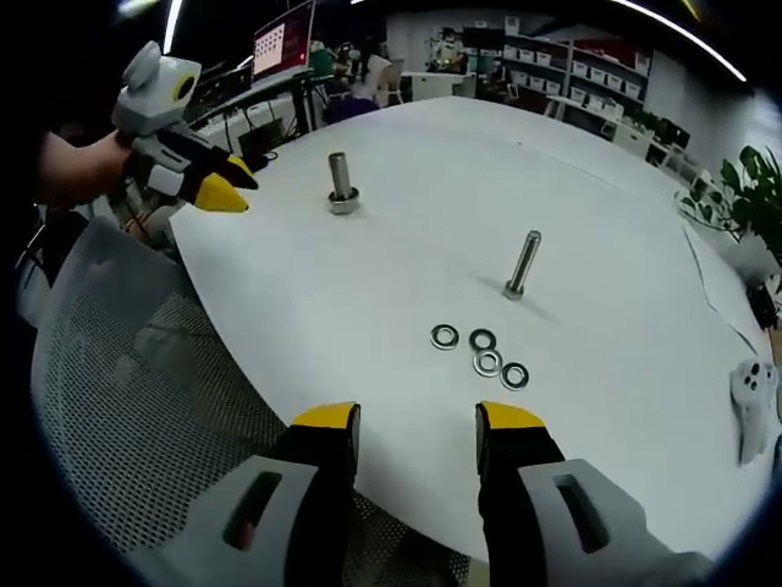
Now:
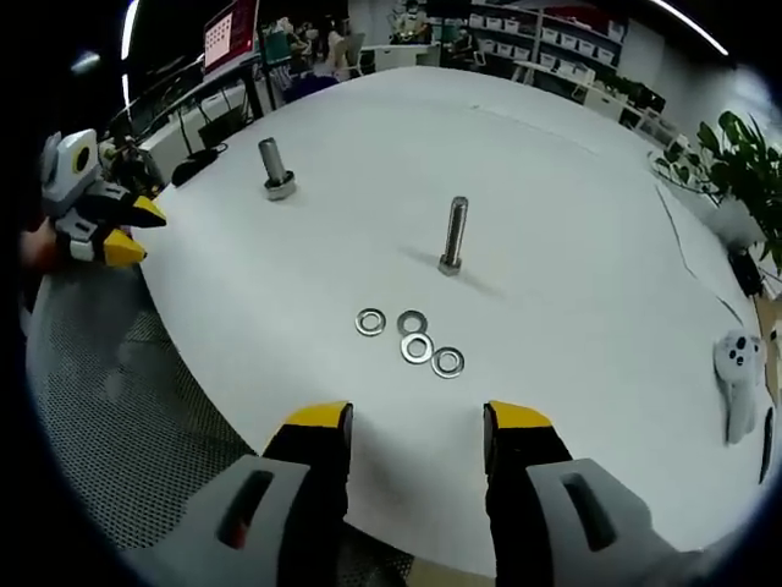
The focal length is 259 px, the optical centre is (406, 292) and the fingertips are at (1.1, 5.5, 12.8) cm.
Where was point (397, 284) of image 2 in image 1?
[466, 305]
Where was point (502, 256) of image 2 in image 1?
[556, 286]
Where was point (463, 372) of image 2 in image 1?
[526, 386]
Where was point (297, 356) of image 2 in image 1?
[370, 364]
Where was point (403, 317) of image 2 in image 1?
[475, 334]
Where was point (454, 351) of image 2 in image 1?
[520, 367]
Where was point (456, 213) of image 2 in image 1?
[530, 244]
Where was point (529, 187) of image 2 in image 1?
[573, 224]
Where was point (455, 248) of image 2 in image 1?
[521, 276]
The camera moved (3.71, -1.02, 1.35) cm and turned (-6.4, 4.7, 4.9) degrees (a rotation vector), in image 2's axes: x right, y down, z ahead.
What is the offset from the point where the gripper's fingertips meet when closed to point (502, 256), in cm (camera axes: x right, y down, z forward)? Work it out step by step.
Match in image 1: (556, 286)
Lens distortion: too large to triangulate
Depth by eye: about 19.6 cm
Right of the camera: about 7.8 cm
Down from the camera: about -2.9 cm
From the fingertips = (right, down, depth) - fingertips = (7.8, -2.9, 19.6) - (1.1, 5.5, 12.8) = (6.7, -8.4, 6.8) cm
Would the fingertips close on that exact spot? no
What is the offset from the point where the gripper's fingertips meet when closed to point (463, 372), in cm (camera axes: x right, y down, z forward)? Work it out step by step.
Match in image 1: (526, 386)
Lens distortion: too large to triangulate
Depth by eye: about 14.8 cm
Right of the camera: about 3.5 cm
Down from the camera: about 4.8 cm
From the fingertips = (right, down, depth) - fingertips = (3.5, 4.8, 14.8) - (1.1, 5.5, 12.8) = (2.4, -0.7, 2.0) cm
Would the fingertips close on that exact spot? no
